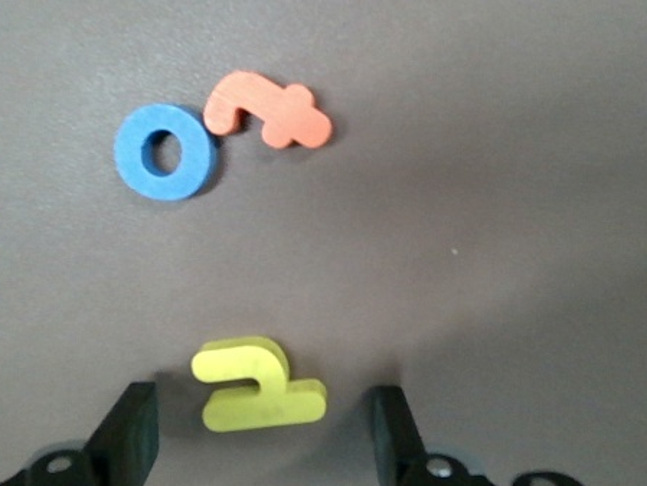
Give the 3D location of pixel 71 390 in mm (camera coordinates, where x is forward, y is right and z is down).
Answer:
(165, -75, 43)

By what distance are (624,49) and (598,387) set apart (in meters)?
0.087

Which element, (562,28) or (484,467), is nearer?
(562,28)

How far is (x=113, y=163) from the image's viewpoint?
0.491 feet

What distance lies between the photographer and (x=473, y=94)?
0.139m

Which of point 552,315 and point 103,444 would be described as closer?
point 103,444

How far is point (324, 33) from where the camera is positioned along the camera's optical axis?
0.455 feet

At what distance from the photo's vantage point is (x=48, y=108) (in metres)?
0.148

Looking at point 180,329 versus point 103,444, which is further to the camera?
point 180,329

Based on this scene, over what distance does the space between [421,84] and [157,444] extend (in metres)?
0.123

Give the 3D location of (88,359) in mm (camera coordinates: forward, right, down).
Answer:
(162, -68, 34)

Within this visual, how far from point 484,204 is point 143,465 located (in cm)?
11.2

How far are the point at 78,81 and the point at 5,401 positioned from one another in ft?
0.323

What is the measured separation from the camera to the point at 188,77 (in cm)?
14.3

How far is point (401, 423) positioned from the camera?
135mm

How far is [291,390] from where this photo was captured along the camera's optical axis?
153 mm

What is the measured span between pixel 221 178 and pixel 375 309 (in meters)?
0.054

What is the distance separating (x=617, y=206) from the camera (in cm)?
14.2

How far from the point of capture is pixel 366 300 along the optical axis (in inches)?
5.99

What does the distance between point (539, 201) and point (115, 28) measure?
0.119m

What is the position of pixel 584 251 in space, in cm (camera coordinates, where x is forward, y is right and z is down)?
(14.5, 6.7, 0.2)
